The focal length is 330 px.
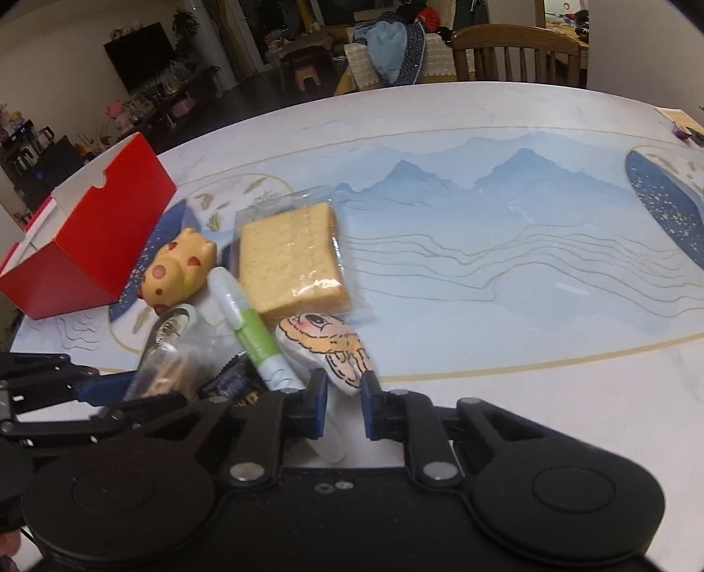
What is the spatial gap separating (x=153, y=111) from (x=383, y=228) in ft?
11.907

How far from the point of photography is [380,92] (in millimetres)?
437

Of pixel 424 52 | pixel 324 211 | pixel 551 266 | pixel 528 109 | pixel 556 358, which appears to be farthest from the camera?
pixel 424 52

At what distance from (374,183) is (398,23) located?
5.414ft

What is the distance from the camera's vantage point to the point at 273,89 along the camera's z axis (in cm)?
300.0

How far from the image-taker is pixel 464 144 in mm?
302

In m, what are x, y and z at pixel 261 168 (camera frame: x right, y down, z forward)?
(-0.104, -0.163, 0.371)

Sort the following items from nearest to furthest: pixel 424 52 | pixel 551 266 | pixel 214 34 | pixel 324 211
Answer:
pixel 551 266 → pixel 324 211 → pixel 424 52 → pixel 214 34

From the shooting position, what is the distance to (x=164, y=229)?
1.159ft

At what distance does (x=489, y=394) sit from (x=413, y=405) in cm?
9.7

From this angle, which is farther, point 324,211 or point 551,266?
point 324,211

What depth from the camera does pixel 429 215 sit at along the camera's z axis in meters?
0.252

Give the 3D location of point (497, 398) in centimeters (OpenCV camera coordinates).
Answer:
(8.3, 5.3, 16.0)

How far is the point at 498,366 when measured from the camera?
170 mm

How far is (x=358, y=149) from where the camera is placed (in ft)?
1.113

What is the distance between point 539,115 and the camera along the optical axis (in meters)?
0.316

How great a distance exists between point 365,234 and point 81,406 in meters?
0.315

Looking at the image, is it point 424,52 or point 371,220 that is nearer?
point 371,220

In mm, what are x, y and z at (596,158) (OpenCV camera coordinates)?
(270, -154, 250)

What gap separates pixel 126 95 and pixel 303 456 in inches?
149.04

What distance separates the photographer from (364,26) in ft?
5.170

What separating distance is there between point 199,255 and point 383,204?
16.0cm

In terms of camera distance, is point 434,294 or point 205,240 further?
point 205,240
